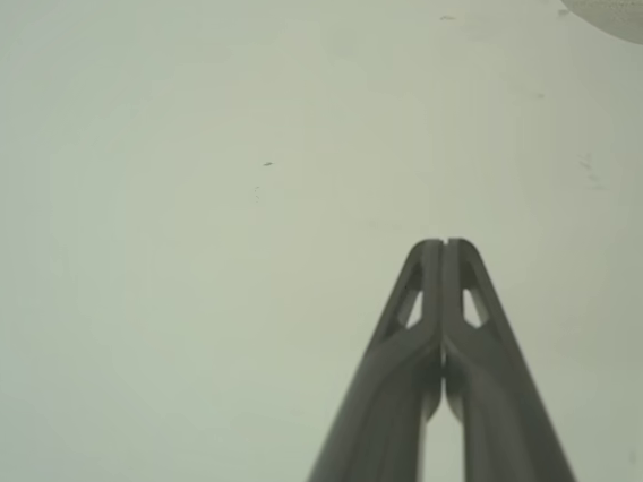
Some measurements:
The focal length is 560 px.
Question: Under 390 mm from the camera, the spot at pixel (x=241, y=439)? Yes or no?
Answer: No

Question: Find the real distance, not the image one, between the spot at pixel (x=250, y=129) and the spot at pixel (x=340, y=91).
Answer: About 109 mm

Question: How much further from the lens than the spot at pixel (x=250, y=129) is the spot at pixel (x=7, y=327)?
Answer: About 137 mm

